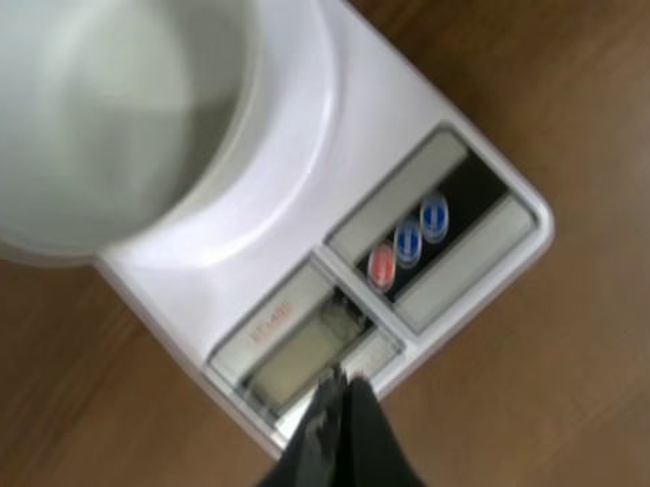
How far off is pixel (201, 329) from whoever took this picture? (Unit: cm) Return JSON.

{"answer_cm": 19.2}

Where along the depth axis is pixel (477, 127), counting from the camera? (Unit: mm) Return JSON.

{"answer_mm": 184}

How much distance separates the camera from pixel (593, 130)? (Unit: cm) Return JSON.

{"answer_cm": 17.3}

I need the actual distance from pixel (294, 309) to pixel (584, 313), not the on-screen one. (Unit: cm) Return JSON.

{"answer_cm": 12.1}

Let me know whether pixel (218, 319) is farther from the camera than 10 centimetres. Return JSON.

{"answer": true}

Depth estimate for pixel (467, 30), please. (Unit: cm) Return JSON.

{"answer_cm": 18.4}

